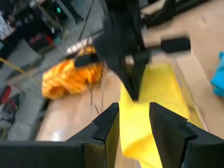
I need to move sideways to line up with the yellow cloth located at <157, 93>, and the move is 2.2 inches right.
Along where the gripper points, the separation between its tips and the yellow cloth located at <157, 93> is 6.2 inches.
